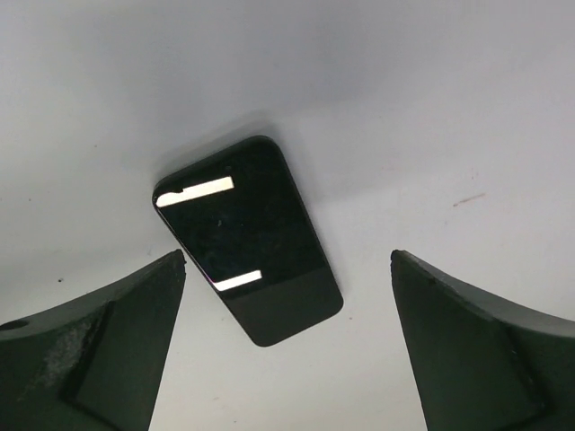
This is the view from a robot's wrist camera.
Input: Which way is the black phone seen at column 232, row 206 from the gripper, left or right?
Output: Left
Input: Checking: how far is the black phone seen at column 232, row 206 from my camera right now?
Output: Roughly 18.7 centimetres
